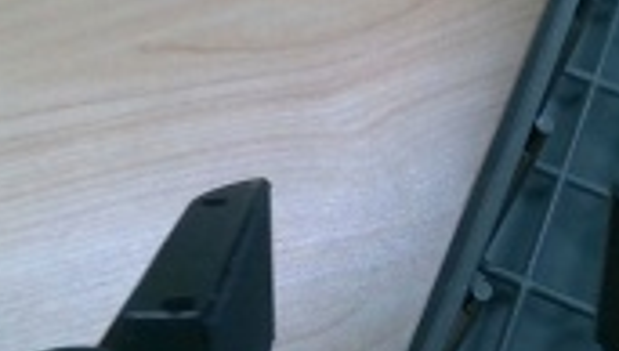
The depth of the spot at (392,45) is 23.8cm.
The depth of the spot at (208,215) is 9.8cm.
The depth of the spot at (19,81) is 23.0cm.
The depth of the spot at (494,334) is 18.4cm.
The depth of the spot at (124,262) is 20.6cm.
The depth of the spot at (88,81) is 23.1cm.
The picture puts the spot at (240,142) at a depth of 22.2cm.
